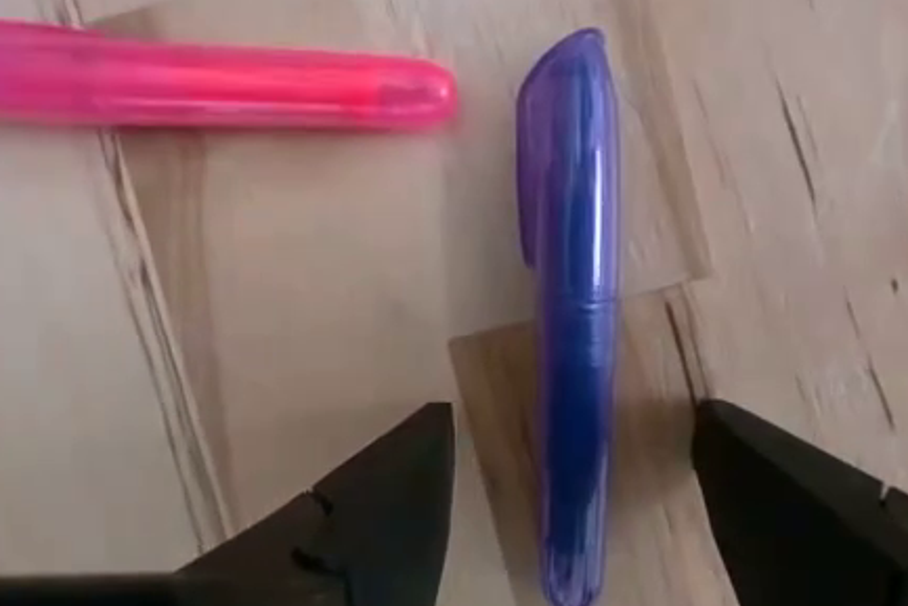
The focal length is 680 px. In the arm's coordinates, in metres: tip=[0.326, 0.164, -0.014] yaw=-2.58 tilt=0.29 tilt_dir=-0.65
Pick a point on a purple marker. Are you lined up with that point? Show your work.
Purple marker: pixel (569, 311)
Going straight down, the gripper lands at: (586, 426)
Gap right in the image ≈ -0.002 m
Gap up in the image ≈ 0.020 m
Image right, in the arm's axes = (cos(yaw), sin(yaw)) = (cos(-2.58), sin(-2.58)) = (-0.846, -0.533)
Image up, in the arm's axes = (-sin(yaw), cos(yaw)) = (0.533, -0.846)
Move = gap right * image right + gap up * image up = -0.002 * (-0.846, -0.533) + 0.020 * (0.533, -0.846) = (0.012, -0.016) m
Target = tip + move = (0.326, 0.164) + (0.012, -0.016) = (0.338, 0.148) m
Distance to move = sqrt(0.012^2 + (-0.016)^2) = 0.02000 m
Lined up (within 0.02 m)? 0.02000 >= 0.02, so no
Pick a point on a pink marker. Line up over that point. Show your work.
Pink marker: pixel (152, 76)
Going straight down, the gripper lands at: (586, 426)
Gap right in the image ≈ -0.061 m
Gap up in the image ≈ 0.053 m
Image right, in the arm's axes = (cos(yaw), sin(yaw)) = (cos(-2.58), sin(-2.58)) = (-0.846, -0.533)
Image up, in the arm's axes = (-sin(yaw), cos(yaw)) = (0.533, -0.846)
Move = gap right * image right + gap up * image up = -0.061 * (-0.846, -0.533) + 0.053 * (0.533, -0.846) = (0.080, -0.012) m
Target = tip + move = (0.326, 0.164) + (0.080, -0.012) = (0.406, 0.152) m
Distance to move = sqrt(0.080^2 + (-0.012)^2) = 0.081 m
Lined up before the move (within 0.02 m)? 0.081 >= 0.02, so no
